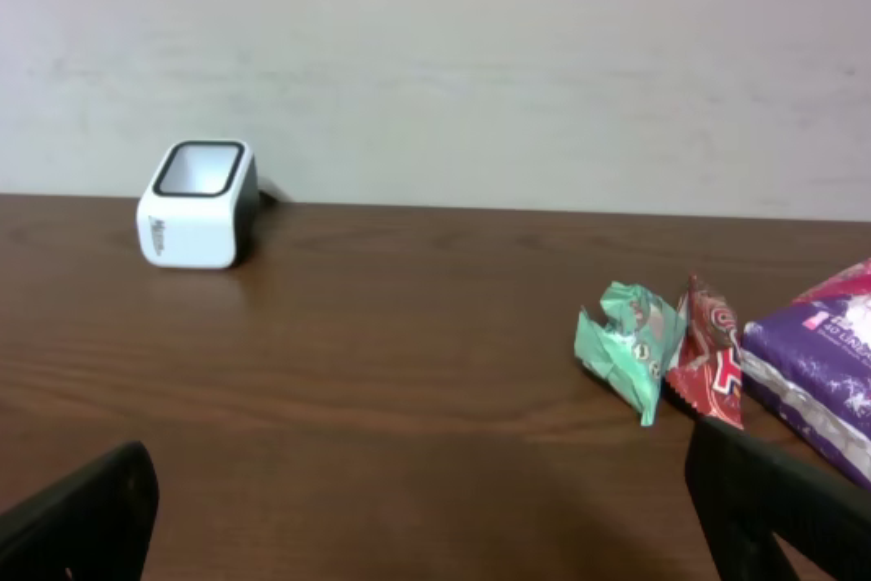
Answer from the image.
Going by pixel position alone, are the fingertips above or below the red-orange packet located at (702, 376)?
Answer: below
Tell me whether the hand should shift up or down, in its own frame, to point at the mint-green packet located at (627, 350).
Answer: down
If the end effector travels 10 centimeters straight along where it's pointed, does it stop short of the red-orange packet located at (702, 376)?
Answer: yes
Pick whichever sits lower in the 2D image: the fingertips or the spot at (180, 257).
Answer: the fingertips
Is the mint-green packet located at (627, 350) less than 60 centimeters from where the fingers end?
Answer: yes
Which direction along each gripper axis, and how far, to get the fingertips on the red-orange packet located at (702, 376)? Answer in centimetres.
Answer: 17.4 centimeters right; 10.8 centimeters down; 19.1 centimeters forward
